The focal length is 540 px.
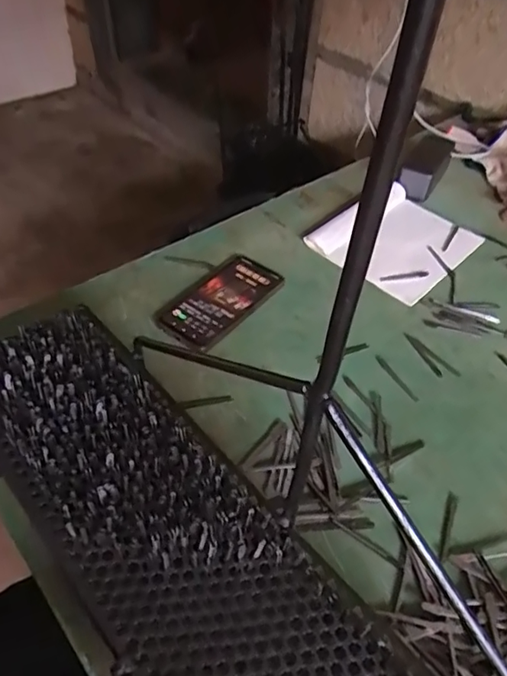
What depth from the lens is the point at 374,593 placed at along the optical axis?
43.0 cm

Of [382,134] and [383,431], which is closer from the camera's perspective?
[382,134]

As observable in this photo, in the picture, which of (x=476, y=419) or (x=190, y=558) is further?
(x=476, y=419)

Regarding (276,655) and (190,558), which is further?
(190,558)

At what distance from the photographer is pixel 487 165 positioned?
89.0cm

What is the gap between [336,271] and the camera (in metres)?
0.664

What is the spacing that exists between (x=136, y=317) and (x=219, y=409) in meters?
0.168

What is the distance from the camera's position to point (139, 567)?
37.1cm

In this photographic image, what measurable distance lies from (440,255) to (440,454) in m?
0.326

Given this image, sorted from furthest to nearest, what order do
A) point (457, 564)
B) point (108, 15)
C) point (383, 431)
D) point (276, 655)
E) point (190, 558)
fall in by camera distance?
1. point (108, 15)
2. point (383, 431)
3. point (457, 564)
4. point (190, 558)
5. point (276, 655)

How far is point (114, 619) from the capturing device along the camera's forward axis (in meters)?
0.347

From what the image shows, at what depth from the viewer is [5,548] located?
1049mm

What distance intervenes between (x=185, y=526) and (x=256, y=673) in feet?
0.334

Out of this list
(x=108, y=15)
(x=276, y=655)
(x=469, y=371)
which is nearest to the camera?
(x=276, y=655)

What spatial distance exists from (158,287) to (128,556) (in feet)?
1.162

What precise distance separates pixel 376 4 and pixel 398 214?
0.638 metres

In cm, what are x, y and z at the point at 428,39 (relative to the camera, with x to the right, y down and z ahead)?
(5.2, -8.8, 15.8)

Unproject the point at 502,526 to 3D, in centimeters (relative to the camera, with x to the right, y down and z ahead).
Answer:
(22.0, 16.7, 47.4)

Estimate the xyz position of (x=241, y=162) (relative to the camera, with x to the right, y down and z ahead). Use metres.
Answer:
(-0.030, -0.449, 1.375)

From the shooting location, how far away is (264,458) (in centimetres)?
50.8

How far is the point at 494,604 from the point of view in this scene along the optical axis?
0.417 metres

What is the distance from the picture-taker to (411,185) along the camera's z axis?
80.9 centimetres

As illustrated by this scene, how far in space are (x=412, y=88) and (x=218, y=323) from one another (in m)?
0.467
